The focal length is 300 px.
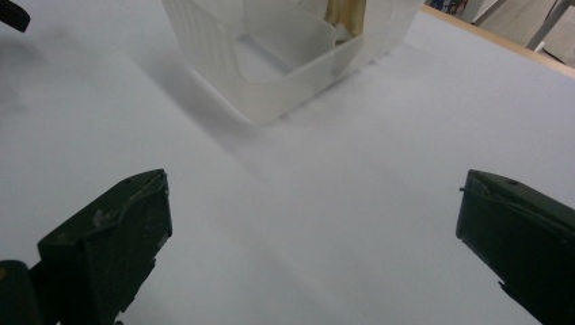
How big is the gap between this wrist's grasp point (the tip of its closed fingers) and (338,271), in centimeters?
10.0

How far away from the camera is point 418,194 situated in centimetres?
22.1

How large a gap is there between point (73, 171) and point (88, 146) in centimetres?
2.4

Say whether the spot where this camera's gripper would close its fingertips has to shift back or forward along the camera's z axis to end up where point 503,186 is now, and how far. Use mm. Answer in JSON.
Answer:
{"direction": "back", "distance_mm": 38}

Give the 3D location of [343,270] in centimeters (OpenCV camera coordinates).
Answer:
(3.7, 6.9, 18.8)

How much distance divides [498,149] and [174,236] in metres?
0.268

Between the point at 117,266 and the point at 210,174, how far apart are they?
166 mm

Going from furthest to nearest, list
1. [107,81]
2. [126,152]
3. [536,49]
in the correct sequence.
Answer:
[536,49] > [107,81] > [126,152]

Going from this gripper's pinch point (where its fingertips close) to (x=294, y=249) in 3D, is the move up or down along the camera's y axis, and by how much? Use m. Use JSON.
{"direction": "down", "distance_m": 0.049}

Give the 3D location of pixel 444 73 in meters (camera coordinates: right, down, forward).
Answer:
(0.164, -0.093, 0.304)

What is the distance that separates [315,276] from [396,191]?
0.296 ft

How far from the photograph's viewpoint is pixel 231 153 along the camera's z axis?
0.781 ft

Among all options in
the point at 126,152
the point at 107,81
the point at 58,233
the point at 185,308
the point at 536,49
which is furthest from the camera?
the point at 536,49

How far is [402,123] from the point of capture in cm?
26.2

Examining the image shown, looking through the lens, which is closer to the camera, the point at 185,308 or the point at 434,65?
the point at 185,308

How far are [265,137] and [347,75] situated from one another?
0.358ft

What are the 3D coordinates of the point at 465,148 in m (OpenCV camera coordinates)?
(0.152, -0.013, 0.248)

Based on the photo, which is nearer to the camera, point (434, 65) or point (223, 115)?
point (223, 115)

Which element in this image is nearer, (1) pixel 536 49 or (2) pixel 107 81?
(2) pixel 107 81

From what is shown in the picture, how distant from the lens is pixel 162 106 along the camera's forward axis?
26.8cm

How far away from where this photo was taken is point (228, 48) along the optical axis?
7.98 inches

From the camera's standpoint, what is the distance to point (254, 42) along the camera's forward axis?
12.72 inches

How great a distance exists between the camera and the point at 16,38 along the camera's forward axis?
1.038 ft

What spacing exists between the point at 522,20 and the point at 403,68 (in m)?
1.780

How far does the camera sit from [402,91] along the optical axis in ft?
0.938

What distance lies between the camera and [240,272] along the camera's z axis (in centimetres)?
18.5

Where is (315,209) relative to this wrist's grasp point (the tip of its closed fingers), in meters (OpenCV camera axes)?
(0.012, 0.025, 0.100)
